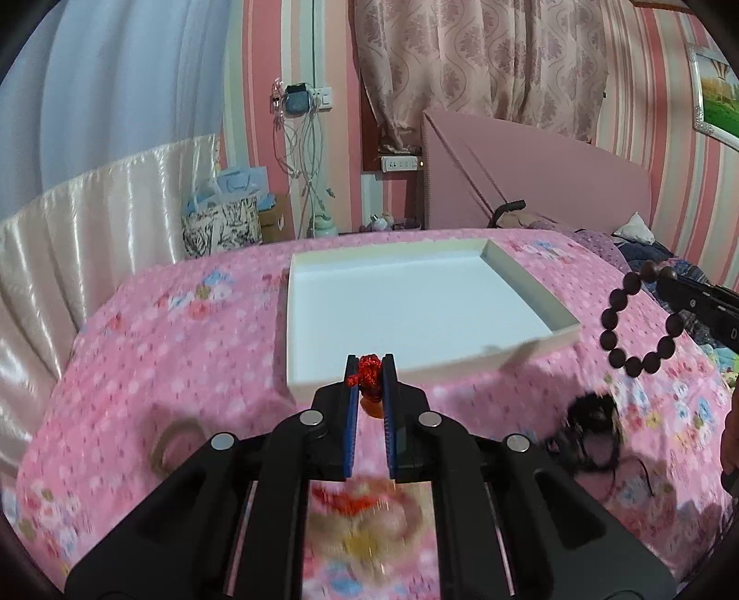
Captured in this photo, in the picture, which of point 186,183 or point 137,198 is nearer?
point 137,198

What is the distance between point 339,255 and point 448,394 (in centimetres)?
26.0

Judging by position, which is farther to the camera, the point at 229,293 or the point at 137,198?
the point at 137,198

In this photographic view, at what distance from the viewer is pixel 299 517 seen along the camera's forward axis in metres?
0.041

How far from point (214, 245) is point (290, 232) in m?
0.490

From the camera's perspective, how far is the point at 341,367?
27.6 cm

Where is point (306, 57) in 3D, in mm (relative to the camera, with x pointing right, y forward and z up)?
(-231, 765, 879)

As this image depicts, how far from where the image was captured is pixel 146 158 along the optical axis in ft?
1.324

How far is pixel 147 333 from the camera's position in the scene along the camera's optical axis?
0.290 metres

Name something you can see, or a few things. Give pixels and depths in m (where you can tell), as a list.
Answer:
- tan band [170, 435]
- dark bead bracelet [608, 318]
- red knot [368, 367]
- pink bedspread [162, 350]: 0.271 m
- white tray [531, 288]: 0.358 m

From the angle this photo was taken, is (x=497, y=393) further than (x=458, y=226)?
No

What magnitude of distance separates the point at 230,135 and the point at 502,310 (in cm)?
109.0

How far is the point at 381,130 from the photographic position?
38.50 inches

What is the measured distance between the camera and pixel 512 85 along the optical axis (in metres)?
0.881

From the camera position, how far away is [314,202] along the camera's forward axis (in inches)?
43.19

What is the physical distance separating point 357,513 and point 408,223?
115.6 centimetres

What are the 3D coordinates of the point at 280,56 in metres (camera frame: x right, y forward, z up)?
(-0.328, 0.741, 0.882)

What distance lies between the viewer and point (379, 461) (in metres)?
0.195
